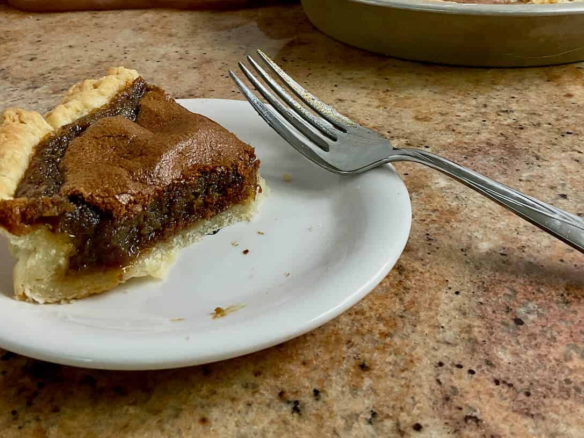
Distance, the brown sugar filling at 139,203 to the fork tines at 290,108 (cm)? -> The distance is about 10.8 centimetres.
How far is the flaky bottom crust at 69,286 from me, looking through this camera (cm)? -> About 35.1 centimetres from the camera.
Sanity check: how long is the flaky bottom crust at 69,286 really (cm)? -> It's 7.9 centimetres long.
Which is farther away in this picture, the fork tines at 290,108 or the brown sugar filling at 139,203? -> the fork tines
